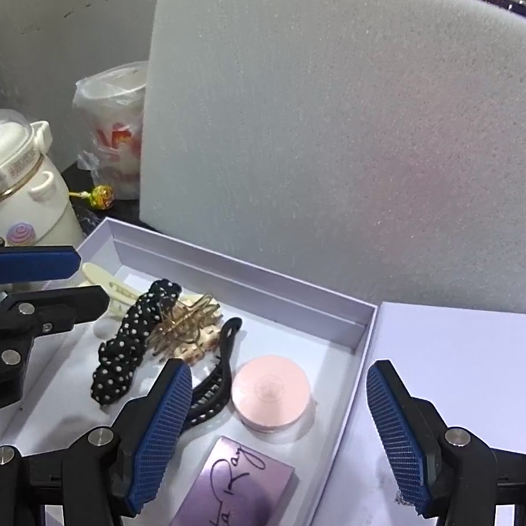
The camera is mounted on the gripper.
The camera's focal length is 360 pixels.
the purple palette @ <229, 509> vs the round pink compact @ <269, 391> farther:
round pink compact
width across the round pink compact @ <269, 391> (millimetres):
50
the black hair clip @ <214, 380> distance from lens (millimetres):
225
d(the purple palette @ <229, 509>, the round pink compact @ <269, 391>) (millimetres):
79
